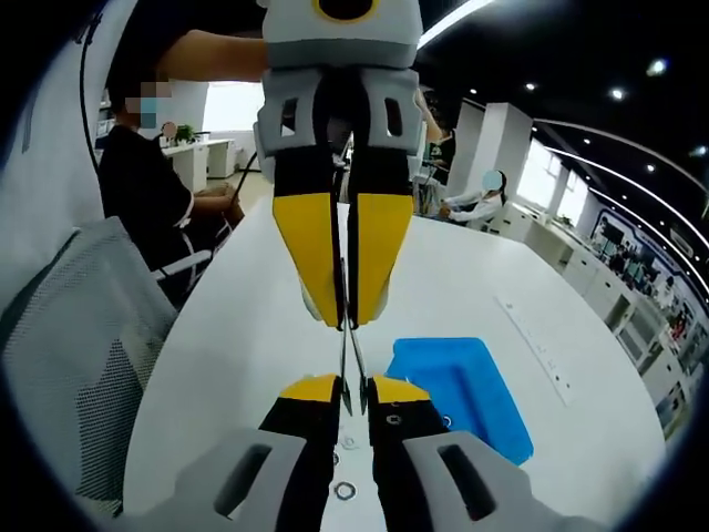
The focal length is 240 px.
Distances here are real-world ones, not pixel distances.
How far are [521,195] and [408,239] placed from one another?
16.193 feet

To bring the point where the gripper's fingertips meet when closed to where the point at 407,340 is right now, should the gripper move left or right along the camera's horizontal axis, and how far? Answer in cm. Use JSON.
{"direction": "right", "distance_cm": 4.8}

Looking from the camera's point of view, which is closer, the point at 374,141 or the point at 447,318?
the point at 374,141

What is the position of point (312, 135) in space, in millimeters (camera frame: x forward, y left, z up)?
(81, 18, 53)

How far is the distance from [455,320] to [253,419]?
32.7 cm

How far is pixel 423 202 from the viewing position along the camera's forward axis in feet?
8.099

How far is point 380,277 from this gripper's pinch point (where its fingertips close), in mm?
76

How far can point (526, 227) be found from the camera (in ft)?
8.117

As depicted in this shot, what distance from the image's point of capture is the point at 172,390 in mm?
159

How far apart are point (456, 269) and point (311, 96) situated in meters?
0.515

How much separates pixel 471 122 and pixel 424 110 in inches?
202.30

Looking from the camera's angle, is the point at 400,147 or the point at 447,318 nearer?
the point at 400,147

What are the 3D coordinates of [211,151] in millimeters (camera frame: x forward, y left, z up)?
(3130, 2567, 2101)

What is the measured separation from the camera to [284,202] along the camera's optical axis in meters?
0.076

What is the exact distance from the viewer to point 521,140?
3.065 m

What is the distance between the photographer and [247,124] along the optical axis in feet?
11.554

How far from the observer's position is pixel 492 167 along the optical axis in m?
3.397

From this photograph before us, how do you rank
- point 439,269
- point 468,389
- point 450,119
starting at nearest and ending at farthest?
1. point 468,389
2. point 439,269
3. point 450,119

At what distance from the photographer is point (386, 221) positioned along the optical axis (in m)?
0.079

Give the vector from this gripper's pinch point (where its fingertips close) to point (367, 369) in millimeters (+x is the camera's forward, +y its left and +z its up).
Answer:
(128, -8, -52)

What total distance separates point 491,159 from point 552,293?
3.980 meters

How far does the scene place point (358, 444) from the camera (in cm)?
17.4

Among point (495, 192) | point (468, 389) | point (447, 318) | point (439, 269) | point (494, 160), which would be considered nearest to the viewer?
point (468, 389)

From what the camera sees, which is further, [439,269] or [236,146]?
[236,146]

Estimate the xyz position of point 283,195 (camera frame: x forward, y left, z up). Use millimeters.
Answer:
(77, 26, 26)

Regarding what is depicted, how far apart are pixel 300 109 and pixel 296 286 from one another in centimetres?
29.4

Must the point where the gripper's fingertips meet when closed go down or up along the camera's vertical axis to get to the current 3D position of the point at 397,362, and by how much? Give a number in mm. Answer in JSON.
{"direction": "down", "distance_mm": 32}
